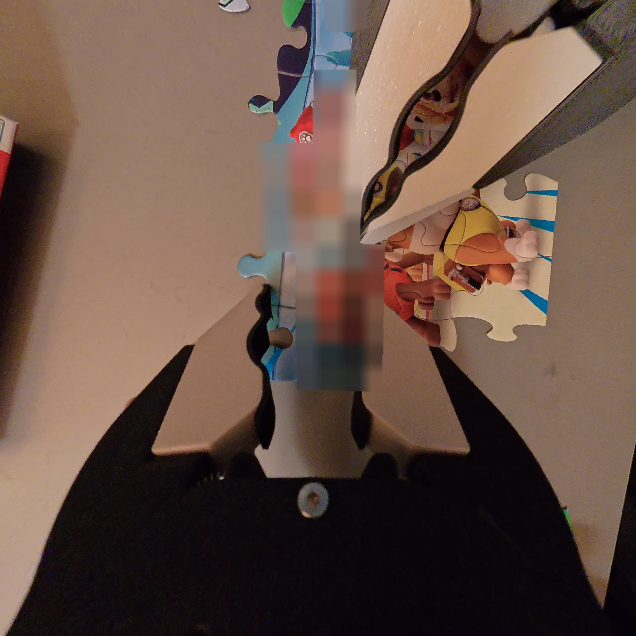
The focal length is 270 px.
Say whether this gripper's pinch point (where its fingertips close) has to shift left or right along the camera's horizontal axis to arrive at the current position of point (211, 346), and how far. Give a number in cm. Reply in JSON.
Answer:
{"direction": "left", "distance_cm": 3.7}

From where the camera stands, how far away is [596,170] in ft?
0.539

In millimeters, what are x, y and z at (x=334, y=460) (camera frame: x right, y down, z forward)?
(9, 84, 158)

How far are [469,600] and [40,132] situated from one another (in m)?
0.253

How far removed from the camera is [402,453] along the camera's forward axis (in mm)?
65

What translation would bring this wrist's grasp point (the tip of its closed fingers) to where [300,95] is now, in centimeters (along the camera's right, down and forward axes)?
(-1.0, -11.5, 0.3)

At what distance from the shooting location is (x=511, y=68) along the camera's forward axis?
0.261 ft

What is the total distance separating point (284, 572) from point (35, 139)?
231 millimetres

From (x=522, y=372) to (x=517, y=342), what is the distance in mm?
18

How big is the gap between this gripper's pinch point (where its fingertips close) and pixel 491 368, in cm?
11.5

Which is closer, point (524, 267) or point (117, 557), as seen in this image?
point (117, 557)

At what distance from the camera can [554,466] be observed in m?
0.164

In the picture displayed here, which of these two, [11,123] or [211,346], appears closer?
[211,346]

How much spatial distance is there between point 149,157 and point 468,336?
214 millimetres

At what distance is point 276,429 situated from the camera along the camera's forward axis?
0.156m

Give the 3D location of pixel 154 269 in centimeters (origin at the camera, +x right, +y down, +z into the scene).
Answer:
(-9.3, -2.8, 15.2)

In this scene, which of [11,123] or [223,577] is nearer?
[223,577]

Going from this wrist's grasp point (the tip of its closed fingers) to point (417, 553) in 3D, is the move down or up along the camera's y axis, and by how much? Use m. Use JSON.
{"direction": "down", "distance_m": 0.053}

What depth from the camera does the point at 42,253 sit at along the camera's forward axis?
14.9 centimetres

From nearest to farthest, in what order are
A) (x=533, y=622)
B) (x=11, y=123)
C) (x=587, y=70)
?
(x=533, y=622) < (x=587, y=70) < (x=11, y=123)

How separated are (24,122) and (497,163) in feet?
0.782

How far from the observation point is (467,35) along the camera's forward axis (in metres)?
0.079

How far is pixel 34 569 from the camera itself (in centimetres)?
14.9

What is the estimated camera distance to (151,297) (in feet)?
0.499

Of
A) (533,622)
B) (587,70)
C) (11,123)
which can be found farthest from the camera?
(11,123)

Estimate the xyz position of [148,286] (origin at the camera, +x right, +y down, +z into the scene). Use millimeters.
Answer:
(-97, -18, 152)

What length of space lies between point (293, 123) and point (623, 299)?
0.228 metres
